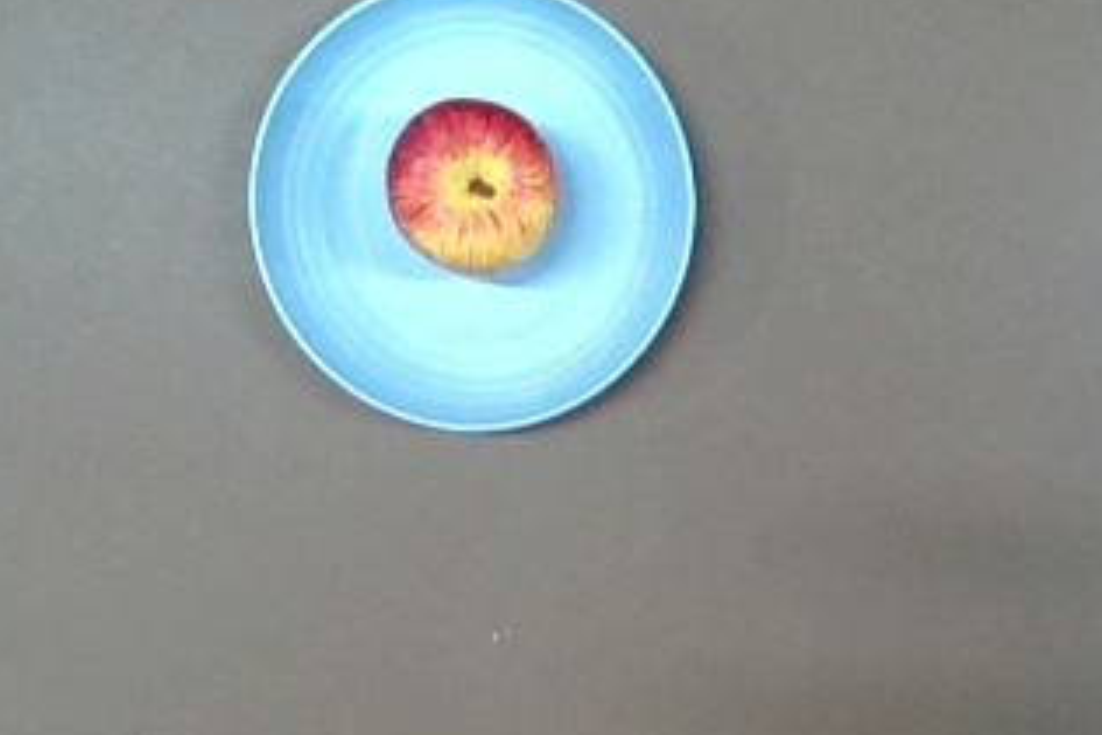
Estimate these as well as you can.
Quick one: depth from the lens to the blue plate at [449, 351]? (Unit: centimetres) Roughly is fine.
63 cm
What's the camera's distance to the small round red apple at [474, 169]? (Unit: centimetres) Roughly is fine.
56 cm
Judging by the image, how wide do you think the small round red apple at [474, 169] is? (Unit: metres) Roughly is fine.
0.07 m
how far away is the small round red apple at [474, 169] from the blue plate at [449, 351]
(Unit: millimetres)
98 mm
